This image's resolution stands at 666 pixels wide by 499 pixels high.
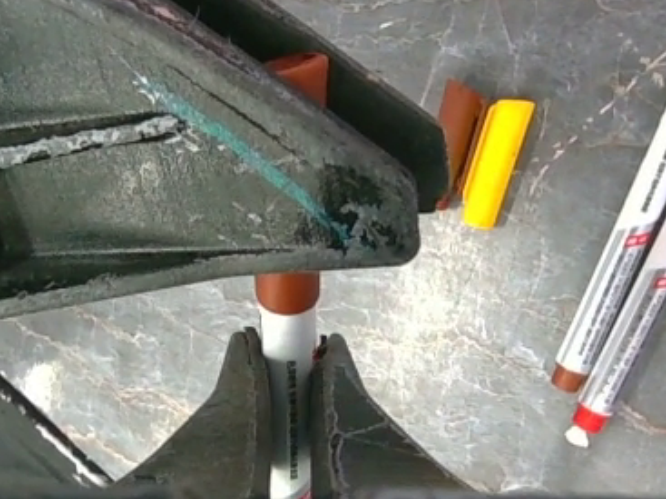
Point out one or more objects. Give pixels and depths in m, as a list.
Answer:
- thin white pen barrel [289,385]: 0.115 m
- loose brown cap [460,138]: 0.232 m
- yellow cap [499,164]: 0.225 m

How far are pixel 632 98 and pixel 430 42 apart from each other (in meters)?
0.068

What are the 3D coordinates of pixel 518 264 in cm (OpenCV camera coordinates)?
(6.0, 0.5, 23.4)

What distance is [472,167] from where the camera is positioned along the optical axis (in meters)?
0.231

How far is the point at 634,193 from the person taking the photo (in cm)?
20.7

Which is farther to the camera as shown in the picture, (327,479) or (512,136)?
(512,136)

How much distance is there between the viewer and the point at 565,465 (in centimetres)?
23.0

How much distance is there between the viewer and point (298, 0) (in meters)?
0.270

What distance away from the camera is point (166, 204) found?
102 mm

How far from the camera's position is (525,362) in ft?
0.772

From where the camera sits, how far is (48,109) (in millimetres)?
100

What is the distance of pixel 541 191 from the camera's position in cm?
22.9

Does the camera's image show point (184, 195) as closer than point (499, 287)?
Yes

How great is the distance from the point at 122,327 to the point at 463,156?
0.609ft

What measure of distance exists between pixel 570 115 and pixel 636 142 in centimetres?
2.1

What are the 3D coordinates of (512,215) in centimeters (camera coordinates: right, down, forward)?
(5.8, -1.1, 23.4)

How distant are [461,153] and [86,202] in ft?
0.499

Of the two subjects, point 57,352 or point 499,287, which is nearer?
point 499,287
